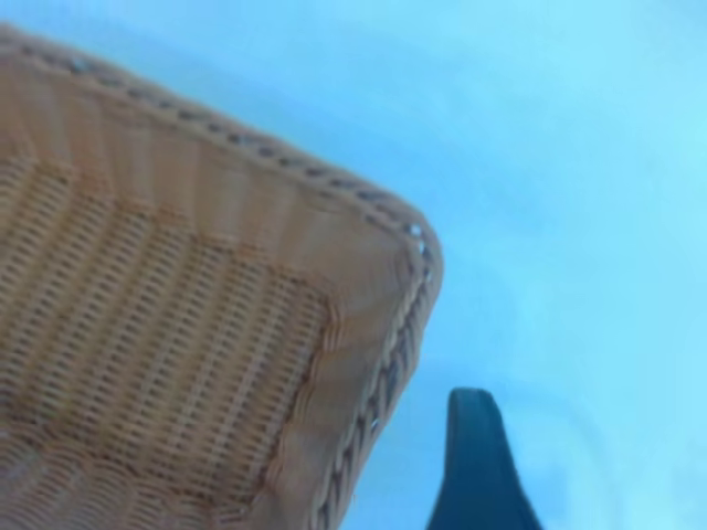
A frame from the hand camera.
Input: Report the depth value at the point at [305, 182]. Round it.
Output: Roughly 30 cm.
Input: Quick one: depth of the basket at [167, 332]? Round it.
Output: Roughly 36 cm.
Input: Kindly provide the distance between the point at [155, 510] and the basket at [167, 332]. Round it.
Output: Roughly 9 cm.
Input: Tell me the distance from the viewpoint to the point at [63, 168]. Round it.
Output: Roughly 37 cm.
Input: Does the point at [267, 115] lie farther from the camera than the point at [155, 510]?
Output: Yes.
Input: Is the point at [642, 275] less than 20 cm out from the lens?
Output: No.
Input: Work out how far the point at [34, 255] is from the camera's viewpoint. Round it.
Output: Roughly 36 cm.
